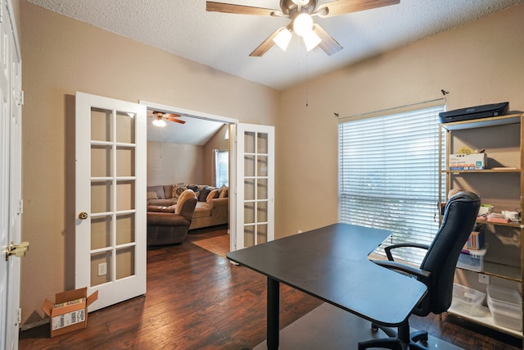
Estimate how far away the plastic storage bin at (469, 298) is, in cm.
201.6
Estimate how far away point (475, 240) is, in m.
1.92
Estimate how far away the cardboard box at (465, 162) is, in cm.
198.6
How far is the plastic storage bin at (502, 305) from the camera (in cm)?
181.1
